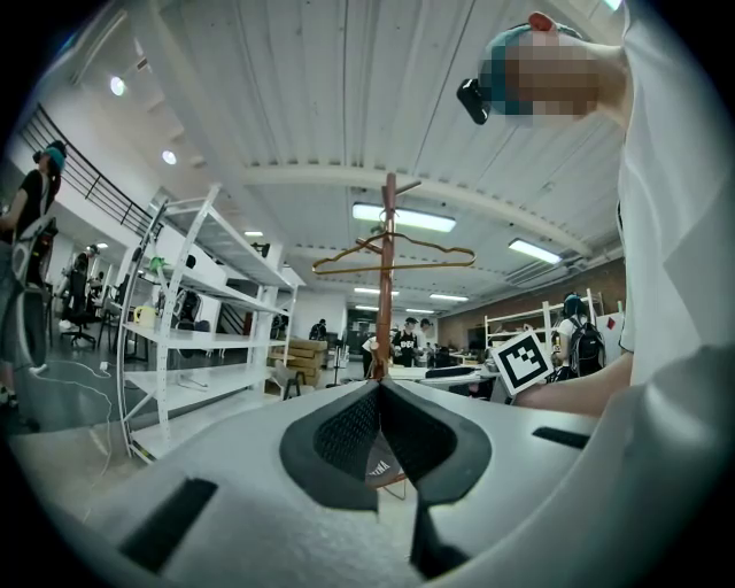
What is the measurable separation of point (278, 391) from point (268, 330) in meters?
1.08

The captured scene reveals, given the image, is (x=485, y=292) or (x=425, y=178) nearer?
(x=425, y=178)

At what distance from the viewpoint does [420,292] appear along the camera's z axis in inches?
185.16

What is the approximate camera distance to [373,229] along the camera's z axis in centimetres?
210.5

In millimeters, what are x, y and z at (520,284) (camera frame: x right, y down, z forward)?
(3783, -242, 3571)

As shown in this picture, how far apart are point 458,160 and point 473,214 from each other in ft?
2.99

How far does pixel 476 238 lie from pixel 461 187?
3.939ft

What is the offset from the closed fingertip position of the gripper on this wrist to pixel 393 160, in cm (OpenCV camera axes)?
(22.5, -141.6, 139.5)

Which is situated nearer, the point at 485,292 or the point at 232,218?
the point at 232,218

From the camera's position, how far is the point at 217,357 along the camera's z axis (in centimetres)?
302.9

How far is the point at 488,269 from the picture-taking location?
11.763 feet

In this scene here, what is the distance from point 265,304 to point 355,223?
1.75 m

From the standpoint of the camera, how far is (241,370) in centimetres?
175.7

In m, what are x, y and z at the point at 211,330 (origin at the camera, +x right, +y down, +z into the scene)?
(-3.703, 0.852, 3.186)

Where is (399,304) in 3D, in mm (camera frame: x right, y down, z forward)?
(827, 321, 4954)

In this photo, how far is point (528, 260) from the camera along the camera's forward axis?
284.4 cm

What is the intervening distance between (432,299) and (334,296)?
9.514 feet

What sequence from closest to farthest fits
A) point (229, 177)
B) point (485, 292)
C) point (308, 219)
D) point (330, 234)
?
point (229, 177)
point (308, 219)
point (330, 234)
point (485, 292)

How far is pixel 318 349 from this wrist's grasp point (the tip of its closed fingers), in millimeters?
3458

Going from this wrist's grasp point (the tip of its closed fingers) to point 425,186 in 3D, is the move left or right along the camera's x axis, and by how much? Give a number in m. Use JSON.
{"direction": "right", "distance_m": 0.575}

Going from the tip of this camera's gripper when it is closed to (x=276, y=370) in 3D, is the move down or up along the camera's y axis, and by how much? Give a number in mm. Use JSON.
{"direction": "down", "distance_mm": 881}

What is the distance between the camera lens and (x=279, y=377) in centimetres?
183.4

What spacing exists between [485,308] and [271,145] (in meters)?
6.14

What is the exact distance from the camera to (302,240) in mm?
3193

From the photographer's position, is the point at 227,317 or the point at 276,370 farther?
the point at 227,317

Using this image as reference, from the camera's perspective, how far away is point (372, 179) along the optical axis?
1.59 metres

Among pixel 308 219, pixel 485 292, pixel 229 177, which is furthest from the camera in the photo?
pixel 485 292
